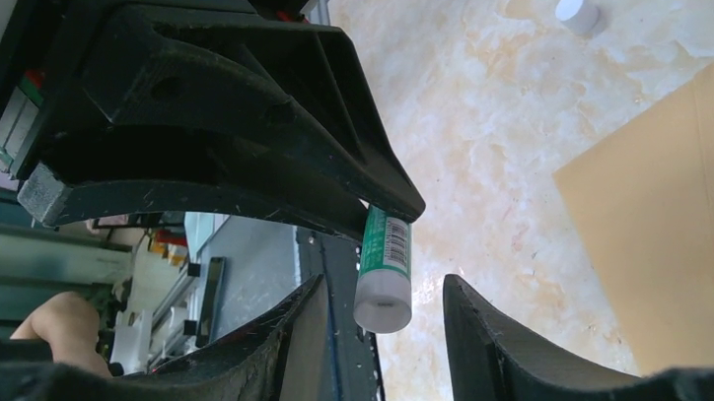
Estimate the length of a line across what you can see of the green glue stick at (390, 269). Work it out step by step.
Physical size ≈ 1.8 cm
Endpoints: (359, 269), (409, 269)
Size in the image = 409 - 359 = 50 px
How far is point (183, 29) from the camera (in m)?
0.092
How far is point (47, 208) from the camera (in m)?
0.107
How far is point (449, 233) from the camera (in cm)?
34.7
